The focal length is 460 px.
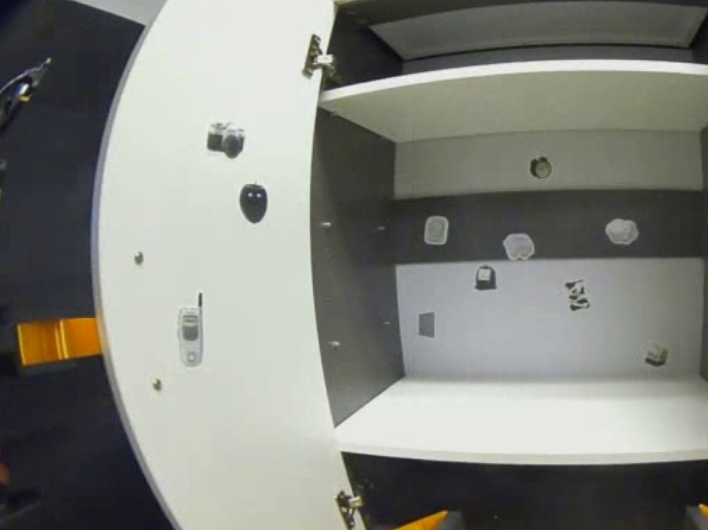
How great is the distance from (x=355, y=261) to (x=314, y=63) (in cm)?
31.3

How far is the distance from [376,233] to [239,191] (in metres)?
0.319

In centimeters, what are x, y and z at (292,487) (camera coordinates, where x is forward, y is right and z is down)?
(44.3, -9.3, 26.2)

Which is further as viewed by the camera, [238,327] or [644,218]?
[644,218]

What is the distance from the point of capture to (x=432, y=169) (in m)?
0.729

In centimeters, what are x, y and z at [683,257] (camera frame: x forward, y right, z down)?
(52.7, 47.7, -2.5)

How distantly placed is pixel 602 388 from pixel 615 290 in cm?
17.4

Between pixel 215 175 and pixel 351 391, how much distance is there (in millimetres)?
373

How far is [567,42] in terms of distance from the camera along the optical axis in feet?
2.007

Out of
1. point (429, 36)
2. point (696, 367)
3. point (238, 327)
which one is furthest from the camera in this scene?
point (429, 36)

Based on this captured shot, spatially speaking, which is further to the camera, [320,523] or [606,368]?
[606,368]

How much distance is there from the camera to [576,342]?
62.0cm

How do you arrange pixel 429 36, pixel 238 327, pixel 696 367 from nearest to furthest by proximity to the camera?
pixel 238 327 < pixel 696 367 < pixel 429 36

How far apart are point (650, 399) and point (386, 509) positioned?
434 mm

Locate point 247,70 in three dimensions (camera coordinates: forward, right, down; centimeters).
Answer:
(42.0, -13.5, -22.0)

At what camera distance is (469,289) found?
27.76 inches

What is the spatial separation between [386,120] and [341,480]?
54.9 centimetres

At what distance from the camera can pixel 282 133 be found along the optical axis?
482 millimetres

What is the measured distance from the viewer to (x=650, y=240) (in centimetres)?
55.3

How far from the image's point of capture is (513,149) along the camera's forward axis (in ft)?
2.157

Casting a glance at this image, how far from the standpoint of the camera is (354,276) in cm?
64.2

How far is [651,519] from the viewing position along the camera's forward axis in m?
0.411
